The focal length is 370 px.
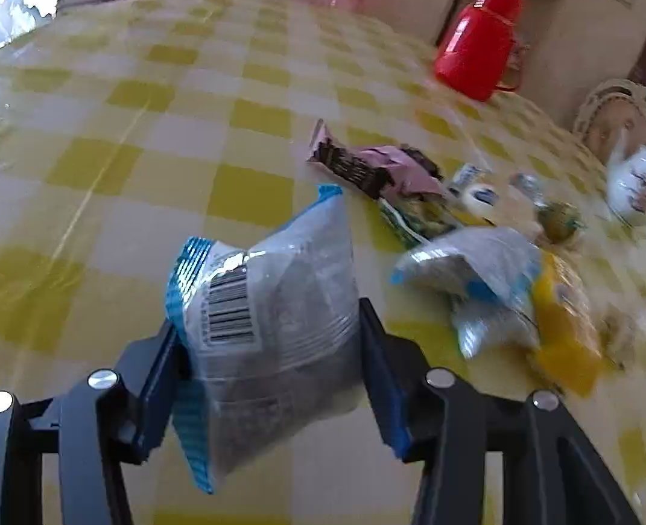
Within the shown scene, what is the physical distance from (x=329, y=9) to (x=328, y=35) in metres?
0.29

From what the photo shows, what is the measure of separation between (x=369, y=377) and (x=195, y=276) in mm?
56

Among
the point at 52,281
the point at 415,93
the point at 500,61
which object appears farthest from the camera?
the point at 500,61

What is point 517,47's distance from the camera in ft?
3.71

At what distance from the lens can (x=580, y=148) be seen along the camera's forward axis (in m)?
0.78

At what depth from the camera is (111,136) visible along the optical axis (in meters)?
0.24

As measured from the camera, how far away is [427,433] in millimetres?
73

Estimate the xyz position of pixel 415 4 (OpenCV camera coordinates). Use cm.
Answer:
(36.6, -89.5, 106.3)

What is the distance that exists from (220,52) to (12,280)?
0.38m

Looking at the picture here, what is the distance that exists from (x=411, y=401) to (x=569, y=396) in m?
0.24

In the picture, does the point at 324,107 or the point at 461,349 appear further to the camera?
the point at 324,107

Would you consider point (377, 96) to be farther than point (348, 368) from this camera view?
Yes

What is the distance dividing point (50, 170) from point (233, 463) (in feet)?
0.73

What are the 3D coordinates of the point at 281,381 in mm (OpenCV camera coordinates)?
(-10, 31, 92)

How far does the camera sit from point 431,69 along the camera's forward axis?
26.41 inches

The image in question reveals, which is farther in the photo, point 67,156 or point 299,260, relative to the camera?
point 67,156

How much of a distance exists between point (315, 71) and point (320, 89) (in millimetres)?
60

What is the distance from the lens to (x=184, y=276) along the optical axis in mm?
99

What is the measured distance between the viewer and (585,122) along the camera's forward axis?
3.658 ft

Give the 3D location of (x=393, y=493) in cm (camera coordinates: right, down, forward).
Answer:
(3.8, 11.4, 15.5)

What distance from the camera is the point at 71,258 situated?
167 millimetres

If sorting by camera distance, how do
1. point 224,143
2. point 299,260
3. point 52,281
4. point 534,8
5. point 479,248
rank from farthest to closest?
point 534,8, point 224,143, point 479,248, point 52,281, point 299,260

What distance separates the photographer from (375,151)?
29.9 centimetres
